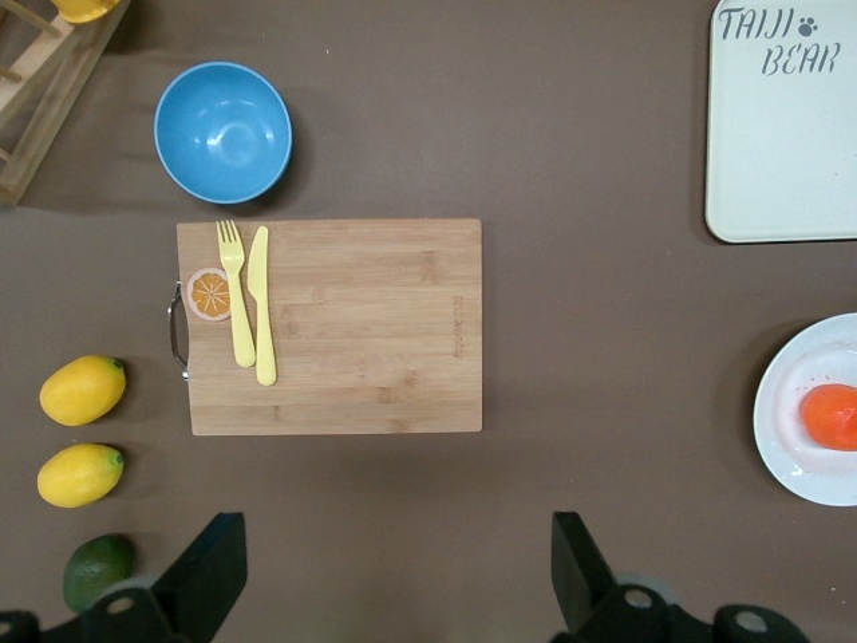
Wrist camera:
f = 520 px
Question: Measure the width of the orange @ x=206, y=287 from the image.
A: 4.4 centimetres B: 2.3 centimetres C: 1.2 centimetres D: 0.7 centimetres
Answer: A

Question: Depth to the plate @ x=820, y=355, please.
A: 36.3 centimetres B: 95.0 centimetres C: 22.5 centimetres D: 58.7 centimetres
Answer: D

